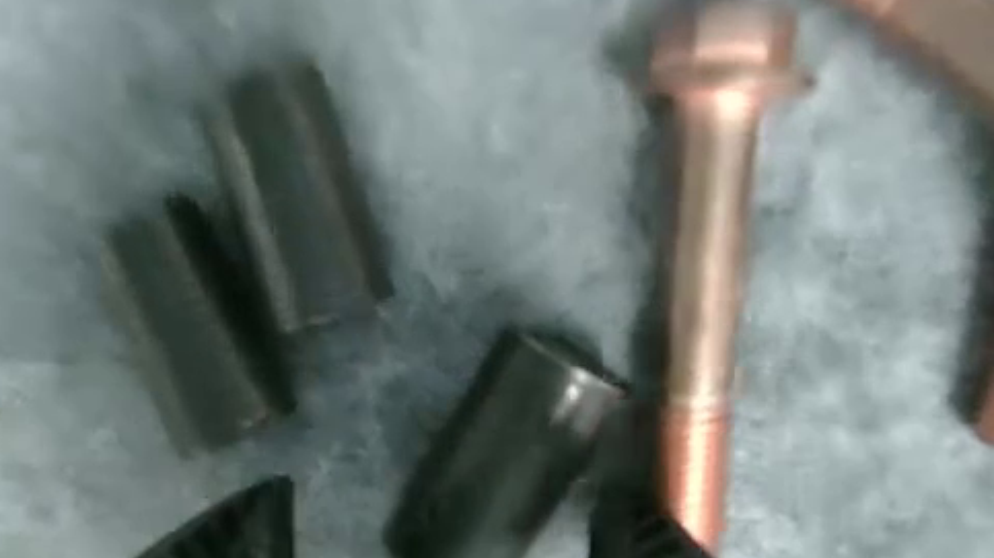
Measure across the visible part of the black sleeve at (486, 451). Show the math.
Real size ≈ 1.8 cm
Endpoints: (444, 423), (561, 503)
Size in pixels = √((561 − 444)² + (503 − 423)²) = 142 px
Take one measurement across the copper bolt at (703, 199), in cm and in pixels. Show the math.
Real size ≈ 5.5 cm
Endpoints: (657, 461), (739, 1)
Size in pixels = √((739 − 657)² + (461 − 1)²) = 467 px
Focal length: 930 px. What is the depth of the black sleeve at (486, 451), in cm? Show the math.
Depth = focal length × real size / size in pixels = 930 × 1.8 / 142 = 11.8 cm
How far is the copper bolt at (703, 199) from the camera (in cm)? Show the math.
Depth = focal length × real size / size in pixels = 930 × 5.5 / 467 = 11.0 cm
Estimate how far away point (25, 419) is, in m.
0.147
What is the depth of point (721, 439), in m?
0.113
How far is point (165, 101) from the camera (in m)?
0.137
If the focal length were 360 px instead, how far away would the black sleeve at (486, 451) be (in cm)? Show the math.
Depth = focal length × real size / size in pixels = 360 × 1.8 / 142 = 4.6 cm
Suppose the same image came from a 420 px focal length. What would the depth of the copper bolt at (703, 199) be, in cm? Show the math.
Depth = focal length × real size / size in pixels = 420 × 5.5 / 467 = 4.9 cm
